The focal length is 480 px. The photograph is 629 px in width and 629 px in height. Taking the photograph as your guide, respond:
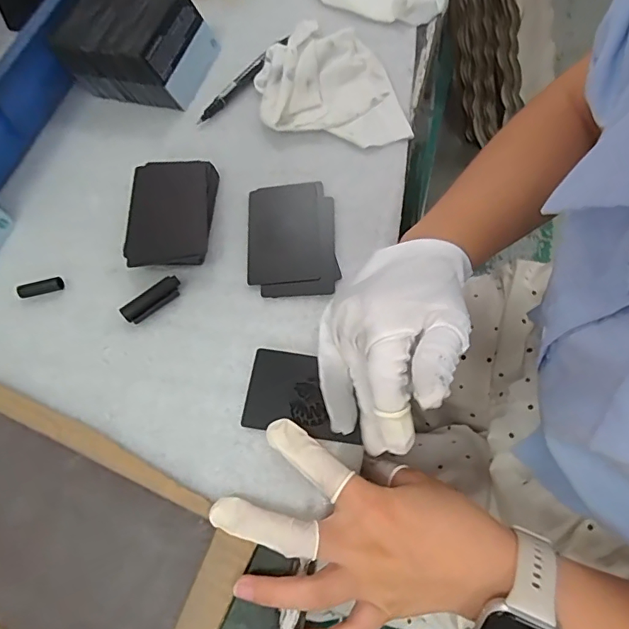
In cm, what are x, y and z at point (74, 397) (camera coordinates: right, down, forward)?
(-16.0, 5.6, 32.9)

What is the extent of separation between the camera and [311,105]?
41.3 cm

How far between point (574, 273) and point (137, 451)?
11.28 inches

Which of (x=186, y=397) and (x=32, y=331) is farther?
(x=32, y=331)

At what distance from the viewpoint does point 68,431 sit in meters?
0.32

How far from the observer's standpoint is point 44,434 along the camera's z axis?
12.46 inches

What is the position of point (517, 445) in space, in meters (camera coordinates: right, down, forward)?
(0.169, 0.109, 0.380)

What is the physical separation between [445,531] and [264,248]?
0.759ft

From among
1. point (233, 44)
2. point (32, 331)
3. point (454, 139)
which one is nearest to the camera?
point (32, 331)

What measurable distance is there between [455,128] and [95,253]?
1.23m

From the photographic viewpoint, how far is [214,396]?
318 mm

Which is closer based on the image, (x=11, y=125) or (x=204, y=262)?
(x=204, y=262)

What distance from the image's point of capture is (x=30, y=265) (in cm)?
38.0

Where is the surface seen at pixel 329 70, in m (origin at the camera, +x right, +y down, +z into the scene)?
(0.013, -0.208, 0.417)

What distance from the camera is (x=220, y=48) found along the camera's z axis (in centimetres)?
46.5

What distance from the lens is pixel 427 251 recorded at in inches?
11.96

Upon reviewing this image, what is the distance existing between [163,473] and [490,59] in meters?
1.21

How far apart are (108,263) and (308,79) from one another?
222mm

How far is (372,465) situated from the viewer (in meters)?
0.31

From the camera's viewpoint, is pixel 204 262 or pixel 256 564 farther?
pixel 204 262

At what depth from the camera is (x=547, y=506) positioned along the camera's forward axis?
1.127 ft

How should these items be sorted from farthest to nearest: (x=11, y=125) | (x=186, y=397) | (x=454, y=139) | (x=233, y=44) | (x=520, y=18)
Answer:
(x=454, y=139) → (x=520, y=18) → (x=233, y=44) → (x=11, y=125) → (x=186, y=397)

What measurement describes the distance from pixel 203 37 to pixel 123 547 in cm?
42.0
